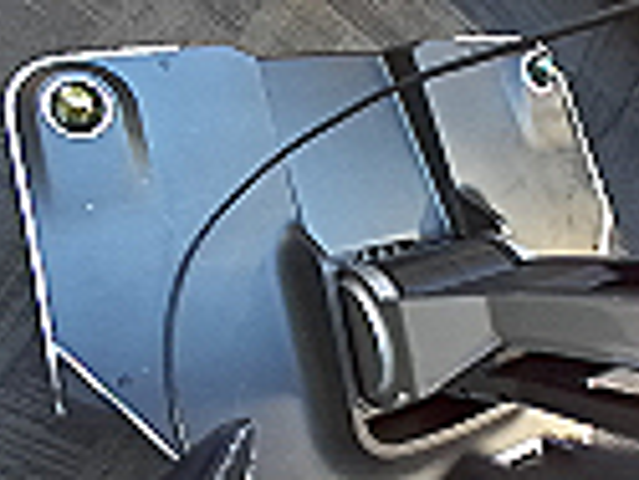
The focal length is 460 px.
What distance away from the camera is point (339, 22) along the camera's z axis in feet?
2.73

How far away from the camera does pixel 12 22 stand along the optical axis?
0.62 meters

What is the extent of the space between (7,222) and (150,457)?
1.223 feet

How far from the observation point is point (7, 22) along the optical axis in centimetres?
62.1

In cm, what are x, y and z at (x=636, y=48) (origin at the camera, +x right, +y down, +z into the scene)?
(76.9, -46.5, 113.4)

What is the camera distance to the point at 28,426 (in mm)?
569

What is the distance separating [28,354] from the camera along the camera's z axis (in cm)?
58.0

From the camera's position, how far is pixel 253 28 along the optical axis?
0.76m

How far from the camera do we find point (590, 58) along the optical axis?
1064 mm

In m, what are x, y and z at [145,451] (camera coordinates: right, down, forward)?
(-0.241, 0.294, 0.621)

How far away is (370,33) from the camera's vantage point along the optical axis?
858 millimetres

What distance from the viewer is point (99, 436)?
0.60 m

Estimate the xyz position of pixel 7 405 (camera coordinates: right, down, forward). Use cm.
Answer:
(-39.4, 21.0, 56.3)
